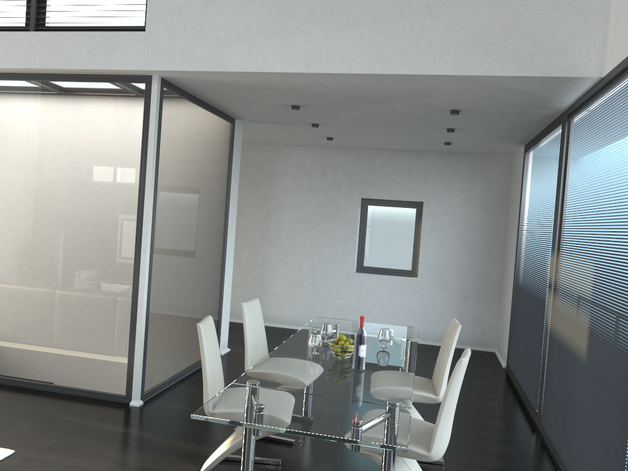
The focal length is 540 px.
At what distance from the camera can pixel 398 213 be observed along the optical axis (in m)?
7.94

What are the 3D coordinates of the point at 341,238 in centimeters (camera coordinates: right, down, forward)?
(40, 4, 790)

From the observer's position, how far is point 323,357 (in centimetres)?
355

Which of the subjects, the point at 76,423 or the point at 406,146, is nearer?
the point at 76,423

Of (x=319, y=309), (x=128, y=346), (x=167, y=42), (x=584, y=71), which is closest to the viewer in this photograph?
(x=584, y=71)

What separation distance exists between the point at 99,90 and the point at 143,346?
216 cm

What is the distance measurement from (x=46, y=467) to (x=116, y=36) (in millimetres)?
3148

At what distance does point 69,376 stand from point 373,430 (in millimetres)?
3262

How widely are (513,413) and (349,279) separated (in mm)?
3346

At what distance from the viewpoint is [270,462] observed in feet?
11.7

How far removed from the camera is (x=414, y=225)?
789 cm

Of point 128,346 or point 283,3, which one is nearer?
point 283,3

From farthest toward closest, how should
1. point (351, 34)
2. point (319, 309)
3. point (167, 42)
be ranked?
1. point (319, 309)
2. point (167, 42)
3. point (351, 34)

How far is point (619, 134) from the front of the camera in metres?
3.27

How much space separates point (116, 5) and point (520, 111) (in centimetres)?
352

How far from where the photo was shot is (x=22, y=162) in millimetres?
4672

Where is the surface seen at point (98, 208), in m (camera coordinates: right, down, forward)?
(-1.80, -0.22, 4.53)

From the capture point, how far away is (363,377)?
315 cm

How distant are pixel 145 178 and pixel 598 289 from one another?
3.40 m

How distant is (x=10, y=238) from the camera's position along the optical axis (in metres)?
4.71

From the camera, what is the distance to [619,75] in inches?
132

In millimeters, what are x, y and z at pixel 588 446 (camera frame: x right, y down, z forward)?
(1648, 1268, 3265)

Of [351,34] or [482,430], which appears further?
[482,430]
